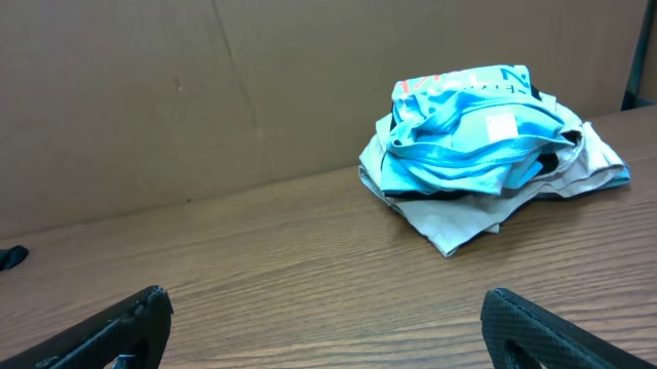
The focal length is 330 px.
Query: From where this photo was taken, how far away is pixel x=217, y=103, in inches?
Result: Roughly 22.5 in.
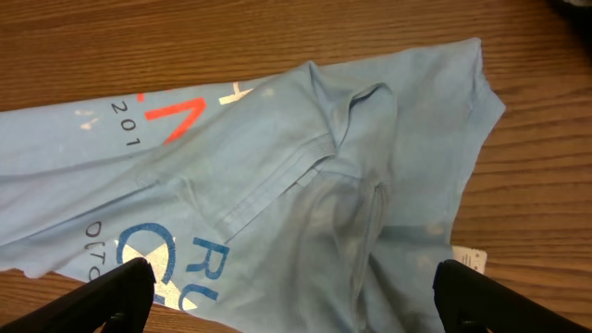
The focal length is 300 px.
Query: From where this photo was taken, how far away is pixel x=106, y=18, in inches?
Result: Roughly 10.8 in.
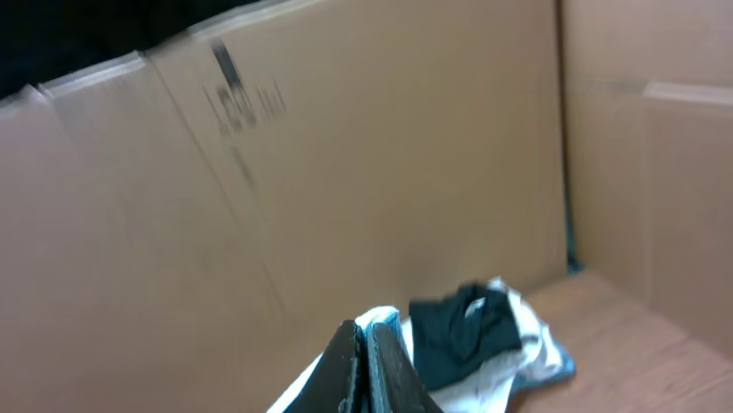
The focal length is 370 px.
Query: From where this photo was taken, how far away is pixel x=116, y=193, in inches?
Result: Roughly 22.8 in.
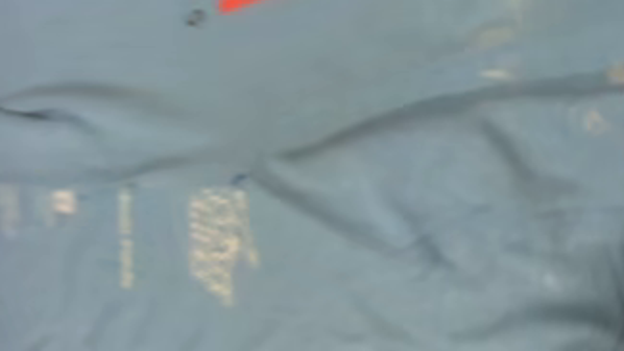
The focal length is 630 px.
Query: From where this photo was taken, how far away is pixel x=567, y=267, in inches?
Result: Roughly 11.0 in.
